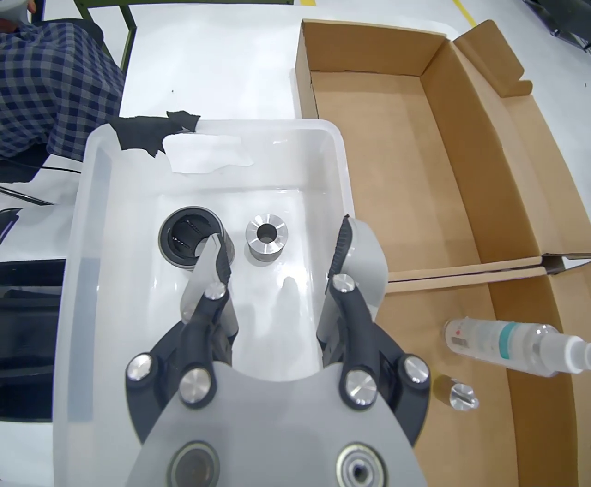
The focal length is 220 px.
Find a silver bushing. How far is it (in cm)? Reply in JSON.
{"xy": [266, 237], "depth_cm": 21.4}
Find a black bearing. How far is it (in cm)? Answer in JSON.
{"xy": [189, 235], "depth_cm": 20.3}
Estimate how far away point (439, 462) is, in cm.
20.4
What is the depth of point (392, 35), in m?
0.278
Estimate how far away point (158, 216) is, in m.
0.247
